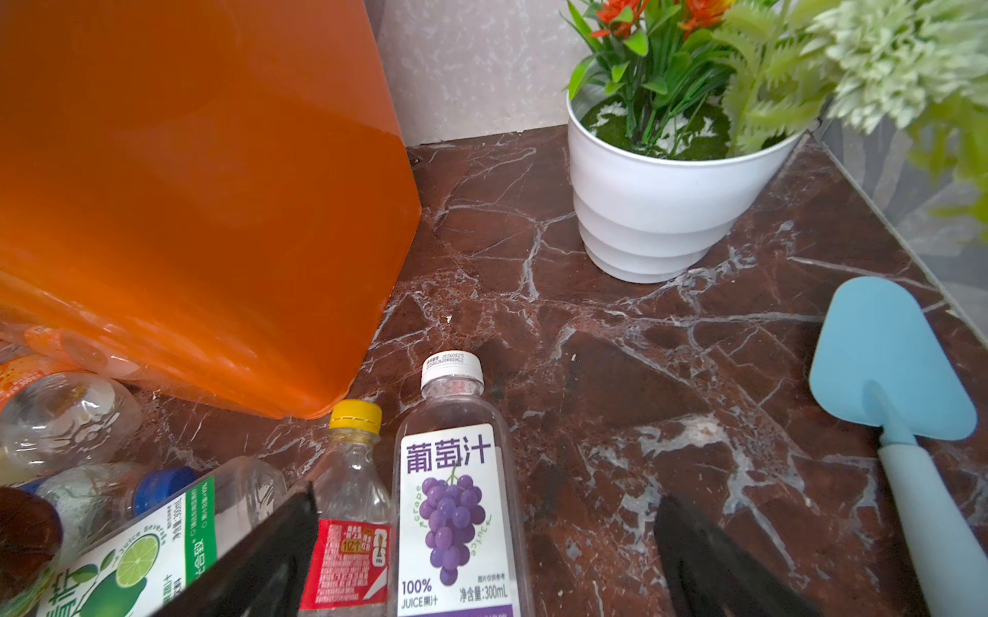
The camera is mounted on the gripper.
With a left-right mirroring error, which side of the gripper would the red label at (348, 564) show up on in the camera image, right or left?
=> Right
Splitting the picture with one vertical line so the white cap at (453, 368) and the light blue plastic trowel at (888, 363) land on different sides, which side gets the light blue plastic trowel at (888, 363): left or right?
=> Right
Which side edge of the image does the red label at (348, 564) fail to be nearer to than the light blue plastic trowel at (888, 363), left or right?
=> Right
